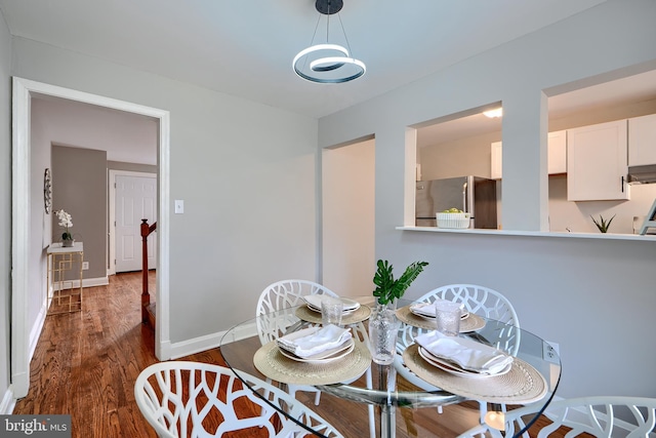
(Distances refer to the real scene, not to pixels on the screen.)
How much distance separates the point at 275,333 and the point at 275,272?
5.61 ft

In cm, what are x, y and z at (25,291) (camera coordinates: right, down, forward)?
(-196, 47, 196)

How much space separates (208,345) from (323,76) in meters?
2.50

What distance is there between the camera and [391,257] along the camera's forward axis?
106 inches

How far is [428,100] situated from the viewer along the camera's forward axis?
2.40 metres

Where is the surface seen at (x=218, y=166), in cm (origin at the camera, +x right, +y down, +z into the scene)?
(-100, -48, 279)

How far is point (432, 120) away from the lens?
2.41 meters

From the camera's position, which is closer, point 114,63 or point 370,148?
point 114,63

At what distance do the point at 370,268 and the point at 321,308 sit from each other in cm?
280

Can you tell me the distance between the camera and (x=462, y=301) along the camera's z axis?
181 cm

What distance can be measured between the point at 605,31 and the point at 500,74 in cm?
52

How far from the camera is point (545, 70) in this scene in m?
1.81

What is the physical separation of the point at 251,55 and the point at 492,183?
121 inches

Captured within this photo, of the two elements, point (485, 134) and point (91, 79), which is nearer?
point (91, 79)

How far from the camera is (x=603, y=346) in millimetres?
1625

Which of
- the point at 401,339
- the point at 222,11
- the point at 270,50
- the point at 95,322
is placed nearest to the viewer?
the point at 401,339

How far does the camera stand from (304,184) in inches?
134

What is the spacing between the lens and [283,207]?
3223 millimetres

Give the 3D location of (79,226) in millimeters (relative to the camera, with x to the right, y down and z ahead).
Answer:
(-4120, 119, 5020)

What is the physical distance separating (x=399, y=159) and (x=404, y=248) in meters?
0.77

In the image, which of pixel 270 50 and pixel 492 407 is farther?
pixel 270 50

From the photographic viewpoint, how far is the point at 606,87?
2553 millimetres

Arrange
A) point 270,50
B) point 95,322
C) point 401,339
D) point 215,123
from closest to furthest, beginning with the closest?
1. point 401,339
2. point 270,50
3. point 215,123
4. point 95,322
